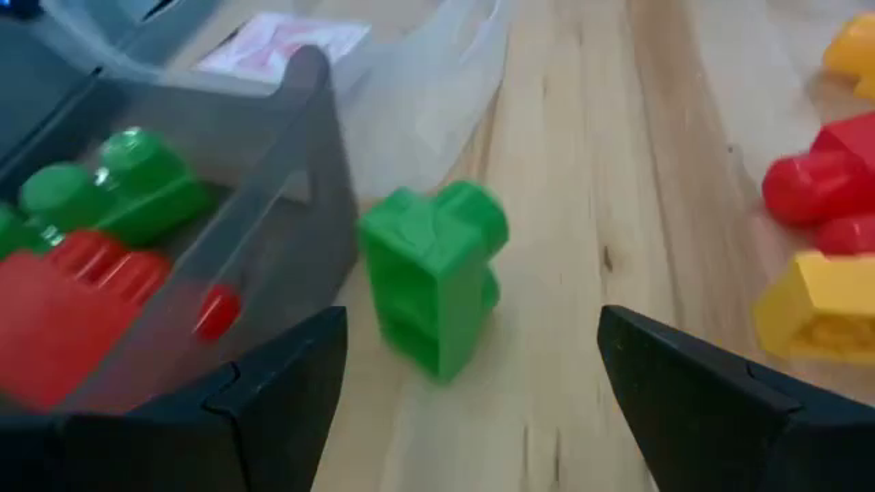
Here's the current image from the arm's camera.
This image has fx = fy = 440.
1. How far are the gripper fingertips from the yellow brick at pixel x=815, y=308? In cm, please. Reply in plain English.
From the fingertips, the distance to the yellow brick at pixel x=815, y=308 comes to 9.8cm.
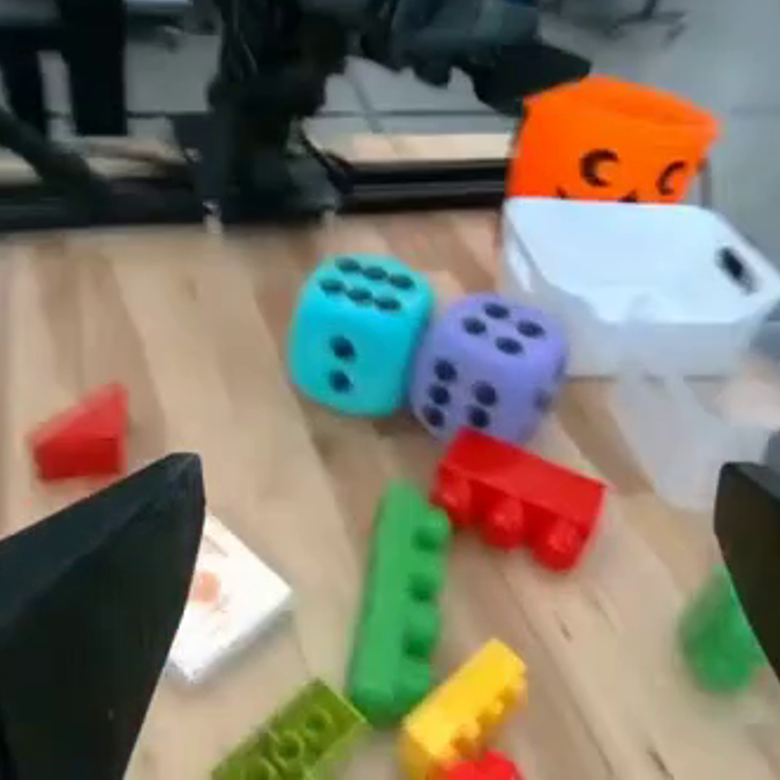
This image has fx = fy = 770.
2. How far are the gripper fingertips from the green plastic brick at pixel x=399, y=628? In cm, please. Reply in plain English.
From the fingertips, the distance to the green plastic brick at pixel x=399, y=628 comes to 28.0cm.
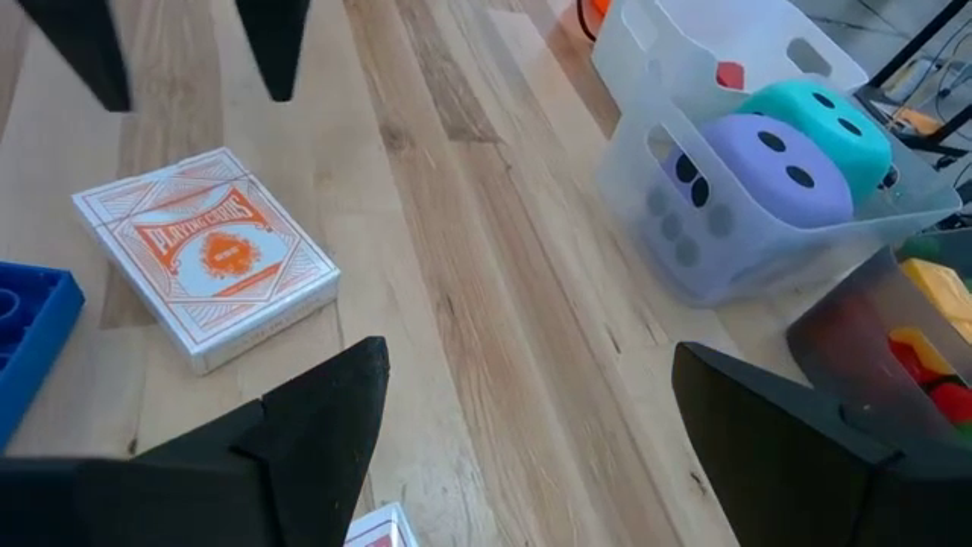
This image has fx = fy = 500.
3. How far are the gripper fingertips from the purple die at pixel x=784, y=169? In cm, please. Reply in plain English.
From the fingertips, the distance to the purple die at pixel x=784, y=169 comes to 22.2cm.
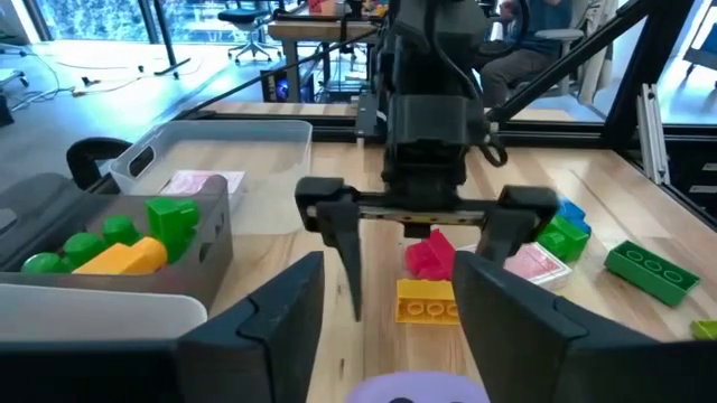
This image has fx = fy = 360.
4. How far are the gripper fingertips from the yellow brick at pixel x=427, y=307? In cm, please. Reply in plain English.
From the fingertips, the distance to the yellow brick at pixel x=427, y=307 comes to 20.0cm.
